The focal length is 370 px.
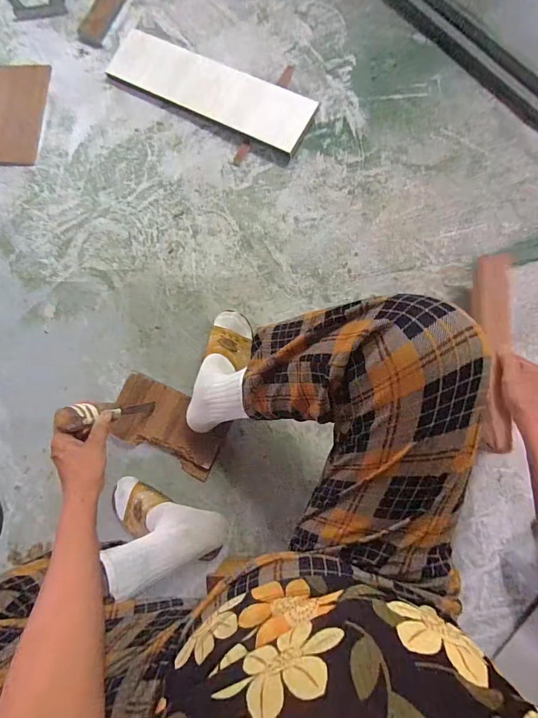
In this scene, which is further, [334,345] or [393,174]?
[393,174]

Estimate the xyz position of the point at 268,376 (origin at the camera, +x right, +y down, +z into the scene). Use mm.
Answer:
(-1, 21, 441)

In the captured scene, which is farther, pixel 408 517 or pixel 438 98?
pixel 438 98

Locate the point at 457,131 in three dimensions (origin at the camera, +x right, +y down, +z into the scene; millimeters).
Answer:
(356, -429, 695)

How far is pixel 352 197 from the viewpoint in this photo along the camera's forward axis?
2.349ft

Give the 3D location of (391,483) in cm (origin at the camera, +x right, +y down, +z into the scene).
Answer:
(11.2, 11.4, 33.8)

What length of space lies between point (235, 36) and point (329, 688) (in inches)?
40.82

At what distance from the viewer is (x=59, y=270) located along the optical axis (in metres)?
0.75

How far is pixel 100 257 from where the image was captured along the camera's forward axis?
750 mm

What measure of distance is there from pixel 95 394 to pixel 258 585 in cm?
50.9

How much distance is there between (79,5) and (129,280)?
0.62 metres

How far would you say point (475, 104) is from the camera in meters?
0.69

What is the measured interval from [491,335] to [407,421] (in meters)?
0.34

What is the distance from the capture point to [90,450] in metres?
0.47

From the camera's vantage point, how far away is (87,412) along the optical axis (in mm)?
481

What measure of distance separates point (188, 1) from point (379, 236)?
0.66 m

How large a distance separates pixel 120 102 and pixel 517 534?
110.7cm

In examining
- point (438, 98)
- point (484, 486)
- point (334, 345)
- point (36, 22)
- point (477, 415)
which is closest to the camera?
point (477, 415)

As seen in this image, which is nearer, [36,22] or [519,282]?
[519,282]

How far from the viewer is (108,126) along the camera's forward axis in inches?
30.59

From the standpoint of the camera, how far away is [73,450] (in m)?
0.46

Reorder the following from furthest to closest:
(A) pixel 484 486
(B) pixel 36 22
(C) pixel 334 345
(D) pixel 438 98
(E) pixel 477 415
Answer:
1. (B) pixel 36 22
2. (D) pixel 438 98
3. (A) pixel 484 486
4. (C) pixel 334 345
5. (E) pixel 477 415

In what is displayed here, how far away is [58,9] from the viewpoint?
803 mm
